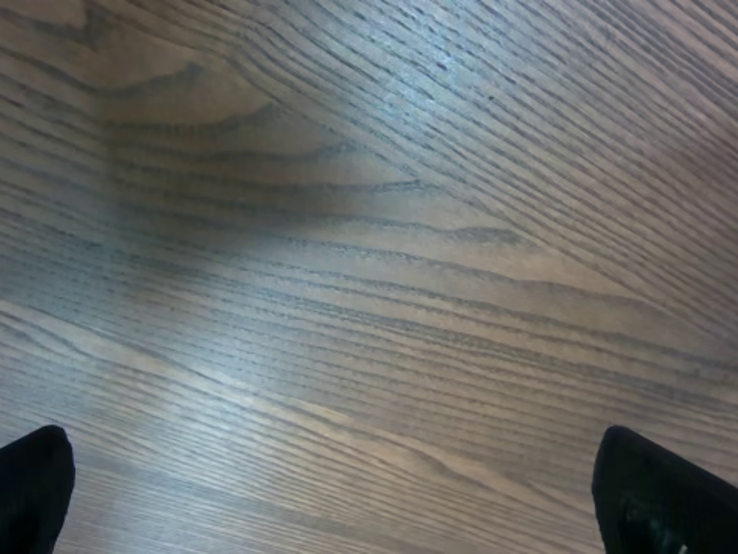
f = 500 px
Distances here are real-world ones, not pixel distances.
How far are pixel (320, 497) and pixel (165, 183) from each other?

My estimate is 191 mm.

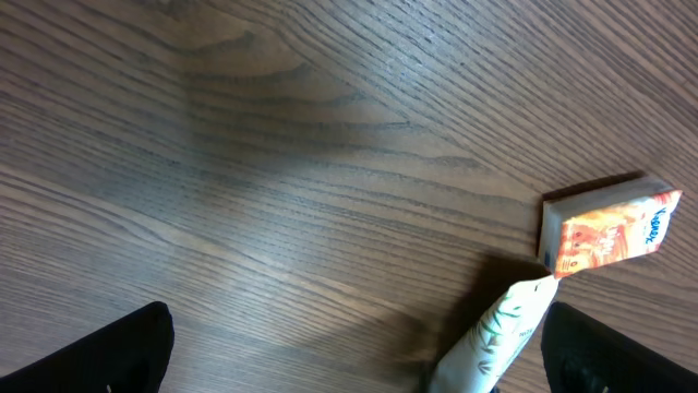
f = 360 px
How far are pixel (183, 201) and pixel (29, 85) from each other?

My estimate is 89 mm.

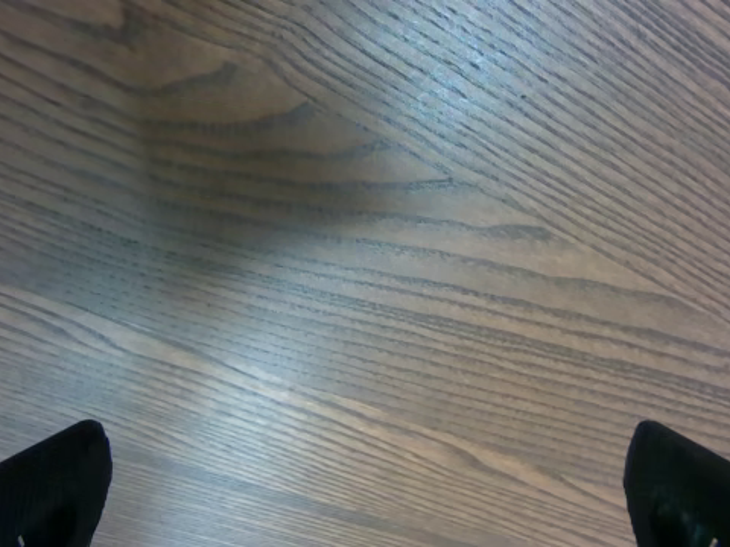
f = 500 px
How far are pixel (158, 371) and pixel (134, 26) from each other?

My estimate is 146 mm.

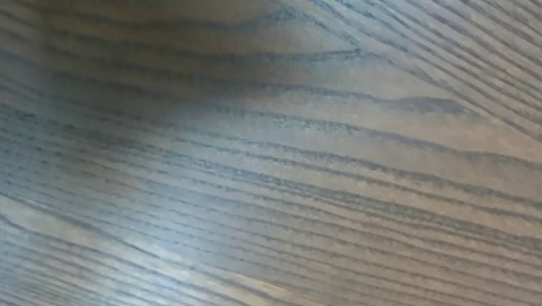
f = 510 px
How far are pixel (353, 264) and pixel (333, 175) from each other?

My estimate is 52 mm.

